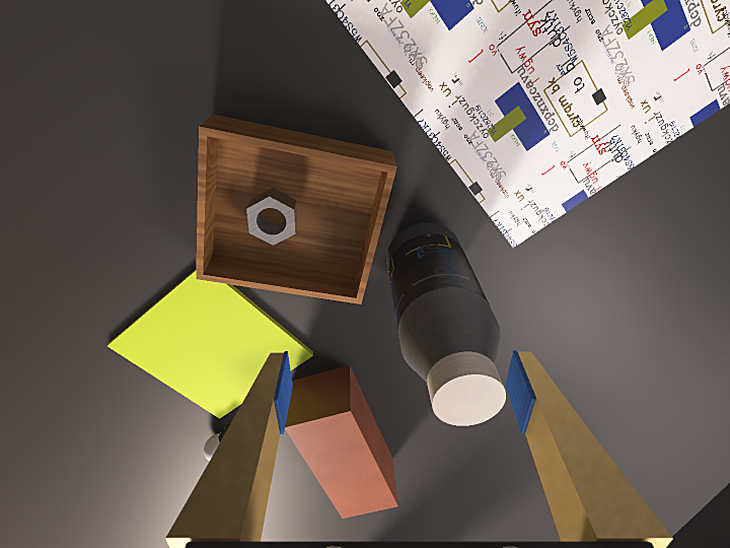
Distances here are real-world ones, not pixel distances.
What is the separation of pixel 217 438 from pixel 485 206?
0.26m

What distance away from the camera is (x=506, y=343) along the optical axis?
320 mm

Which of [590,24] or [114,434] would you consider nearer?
[590,24]

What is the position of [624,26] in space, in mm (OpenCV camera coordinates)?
(126, -120, 214)

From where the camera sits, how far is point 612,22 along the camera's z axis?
0.21 metres

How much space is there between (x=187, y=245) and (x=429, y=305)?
0.16m

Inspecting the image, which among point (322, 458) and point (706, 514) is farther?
point (706, 514)

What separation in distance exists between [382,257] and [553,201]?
4.21 inches

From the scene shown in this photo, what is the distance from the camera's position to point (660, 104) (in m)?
0.23

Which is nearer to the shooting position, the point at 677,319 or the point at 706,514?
the point at 677,319

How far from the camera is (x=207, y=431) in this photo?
0.36 m

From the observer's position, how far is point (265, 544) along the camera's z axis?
92mm

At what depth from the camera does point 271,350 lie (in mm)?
309

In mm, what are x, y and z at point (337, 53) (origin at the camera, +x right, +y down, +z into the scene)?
(-14, -108, 215)

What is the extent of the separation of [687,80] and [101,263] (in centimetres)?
34.6

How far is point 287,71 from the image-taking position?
0.22 m

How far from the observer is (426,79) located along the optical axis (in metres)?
0.22

